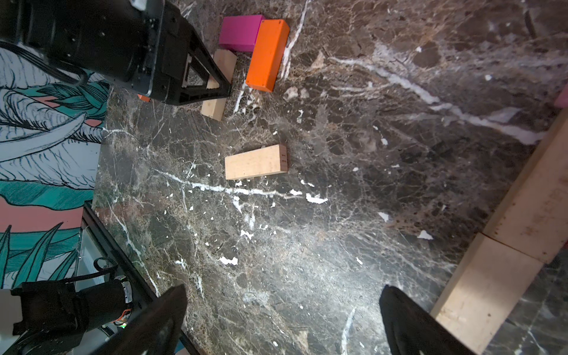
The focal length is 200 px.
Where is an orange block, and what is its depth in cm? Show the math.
Location: (271, 38)
Edges: (253, 50), (282, 57)
Apparent size = √((282 − 253)² + (57 − 50)²) = 30 px
Actual size ≈ 3.2 cm
Distance = focal length × actual size ÷ apparent size = 200 × 3.2 ÷ 30 = 21.3 cm
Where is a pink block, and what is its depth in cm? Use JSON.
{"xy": [239, 28], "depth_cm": 22.2}
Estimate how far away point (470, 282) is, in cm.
11.8
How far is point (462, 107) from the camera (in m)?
0.133
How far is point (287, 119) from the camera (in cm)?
20.5
